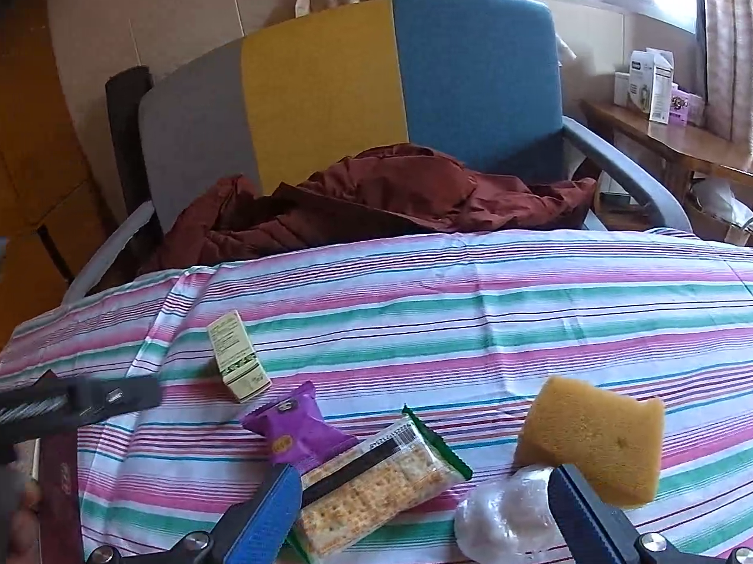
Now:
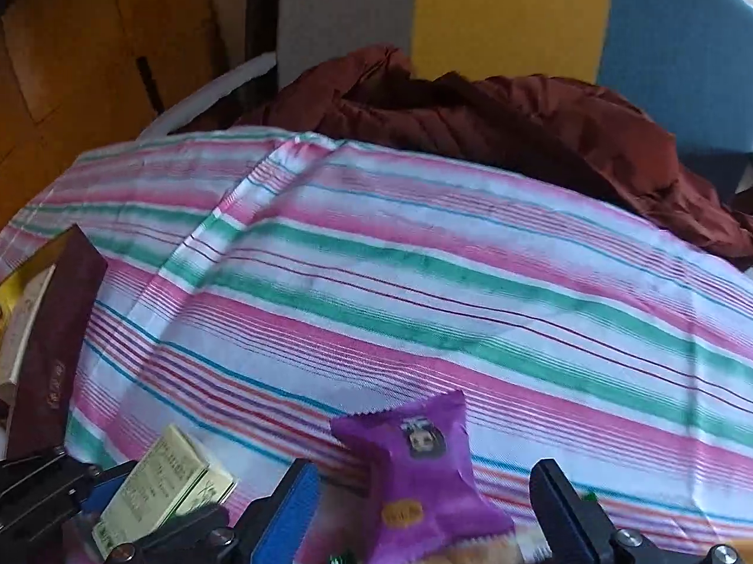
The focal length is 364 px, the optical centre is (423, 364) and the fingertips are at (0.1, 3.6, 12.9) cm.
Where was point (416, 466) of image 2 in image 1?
[284, 418]
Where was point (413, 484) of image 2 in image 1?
[284, 428]
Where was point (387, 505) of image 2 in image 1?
[273, 443]
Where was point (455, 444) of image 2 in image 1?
[305, 403]
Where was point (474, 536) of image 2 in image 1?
[335, 454]
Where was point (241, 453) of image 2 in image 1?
[200, 465]
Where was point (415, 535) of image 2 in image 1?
[293, 455]
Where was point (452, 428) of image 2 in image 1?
[303, 397]
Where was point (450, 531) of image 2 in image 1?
[317, 452]
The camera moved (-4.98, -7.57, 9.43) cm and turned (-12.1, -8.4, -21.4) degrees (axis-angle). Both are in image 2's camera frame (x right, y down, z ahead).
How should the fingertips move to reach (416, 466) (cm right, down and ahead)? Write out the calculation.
In image 1: (284, 418)
Lens distortion: small
Without the rotation = (284, 418) rotated by (12.1, 8.4, 21.4) degrees = (345, 299)
Disparity in y = 299 - 466 = -167 px
Pixels from centre = 299 - 364 = -65 px
Depth = (focal length * move down - pixels from centre * move ahead) / disparity = (364 * (-7.57) - (-65) * 9.43) / (-167) = (-2755.48 - (-612.95)) / (-167) = -2142.53 / (-167) = 12.8 cm
Right of the camera = (x - centre x) * depth / focal length = (416 - 423) * 12.8 / 364 = -0.2 cm
Down from the camera = (y - centre y) * depth / focal length = (466 - 364) * 12.8 / 364 = 3.6 cm
From the fingertips = (right, down, depth) - fingertips = (-0.2, 3.6, 12.8) - (0.1, 3.6, 12.9) = (-0.3, 0.0, -0.1) cm
Between the fingers? yes
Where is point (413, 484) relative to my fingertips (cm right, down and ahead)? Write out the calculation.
In image 1: (284, 428)
Lens distortion: small
Without the rotation = (284, 428) rotated by (12.1, 8.4, 21.4) degrees = (342, 308)
Disparity in y = 308 - 484 = -176 px
Pixels from centre = 308 - 364 = -56 px
Depth = (focal length * move down - pixels from centre * move ahead) / disparity = (364 * (-7.57) - (-56) * 9.43) / (-176) = (-2755.48 - (-528.08)) / (-176) = -2227.4 / (-176) = 12.7 cm
Right of the camera = (x - centre x) * depth / focal length = (413 - 423) * 12.7 / 364 = -0.3 cm
Down from the camera = (y - centre y) * depth / focal length = (484 - 364) * 12.7 / 364 = 4.2 cm
From the fingertips = (right, down, depth) - fingertips = (-0.3, 4.2, 12.7) - (0.1, 3.6, 12.9) = (-0.4, 0.6, -0.2) cm
Between the fingers? yes
